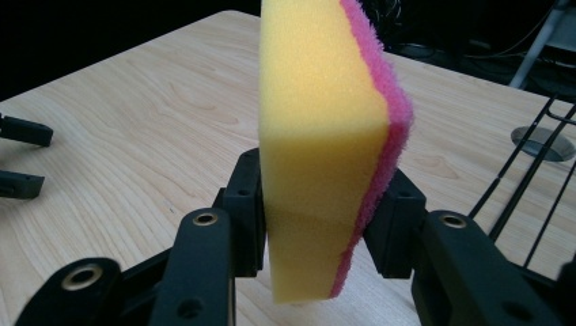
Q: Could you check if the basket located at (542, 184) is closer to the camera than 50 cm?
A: Yep
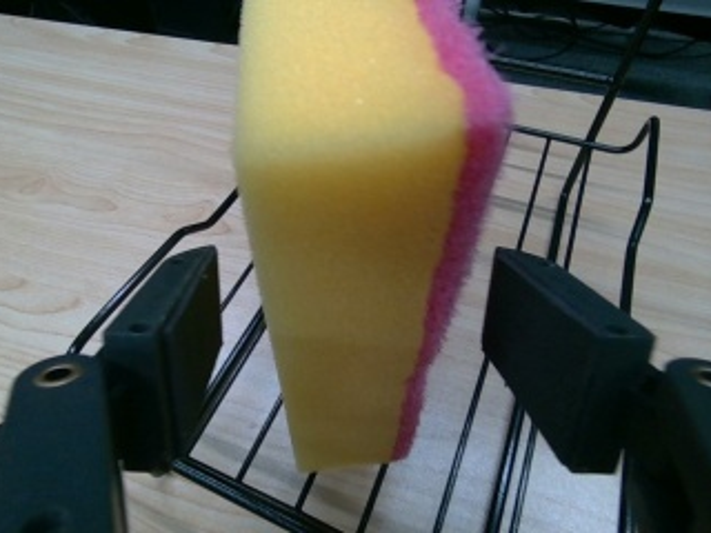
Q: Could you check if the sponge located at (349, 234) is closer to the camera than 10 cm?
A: Yep
